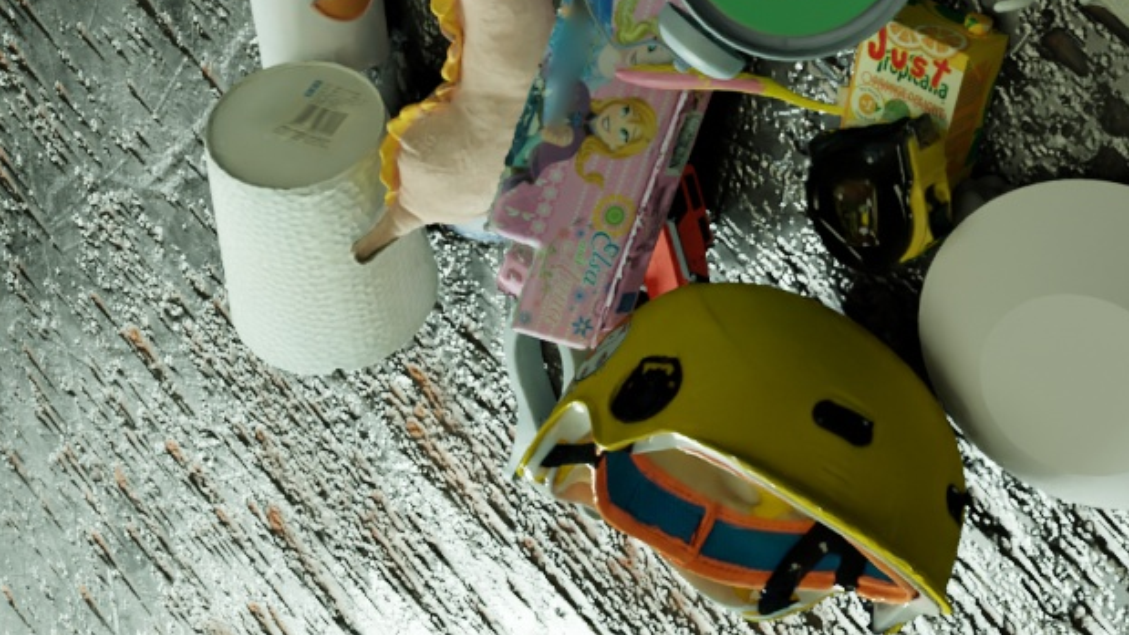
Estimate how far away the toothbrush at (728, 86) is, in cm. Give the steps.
Edges: (615, 74), (840, 106)
Actual size parallel to the image plane: about 11.5 cm
Size in pixels = sqrt((840 - 615)^2 + (106 - 74)^2) = 227 px
Focal length: about 1670 px
Distance = focal length * actual size / size in pixels = 1670 * 11.5 / 227 = 84.6 cm
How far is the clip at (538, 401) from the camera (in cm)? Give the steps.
Edges: (506, 326), (590, 512)
Actual size parallel to the image plane: about 13.1 cm
Size in pixels = sqrt((590 - 506)^2 + (512 - 326)^2) = 204 px
Distance = focal length * actual size / size in pixels = 1670 * 13.1 / 204 = 107.2 cm
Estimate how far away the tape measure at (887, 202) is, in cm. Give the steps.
Edges: (878, 123), (878, 273)
Actual size parallel to the image plane: about 7.2 cm
Size in pixels = 273 - 123 = 150 px
Distance = focal length * actual size / size in pixels = 1670 * 7.2 / 150 = 80.2 cm
